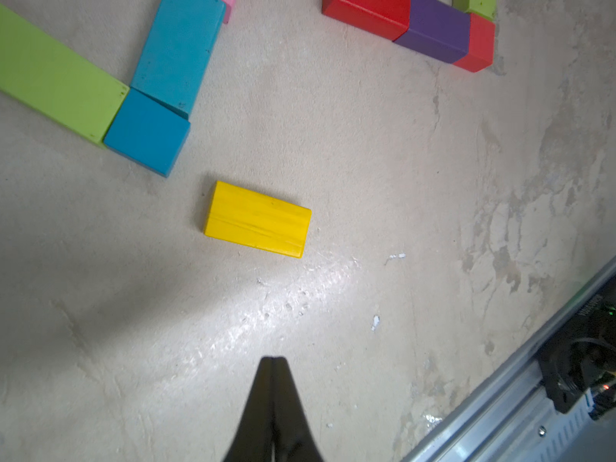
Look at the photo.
Q: Which is nearer in depth, the spot at pixel [337, 317] or the yellow block at pixel [258, 219]?
A: the yellow block at pixel [258, 219]
Q: What's the front-to-back distance from the spot at pixel [88, 69] to the spot at pixel [262, 252], relative to the camera? No need to be exact. Say it as you would aloud.
A: two inches
Q: How far is the spot at pixel [228, 54] beyond the spot at pixel [92, 170] as seen from the camera? No need to be exact. Say it as you would aloud.
A: one inch
Q: depth of the spot at pixel [6, 400]
No need to be exact. Say it as you would aloud.
A: four inches
Q: Depth estimate for the spot at pixel [91, 214], please. No need to be exact. Say it as you would aloud.
A: five inches
Q: For the log: distance between the yellow block at pixel [258, 219] and the spot at pixel [88, 69]? No need to be exact. Say it as you would aloud.
A: four inches
Q: What's the spatial distance between the spot at pixel [91, 214] and the spot at pixel [228, 54]? No need to be exact. Say it as you would aloud.
A: four inches
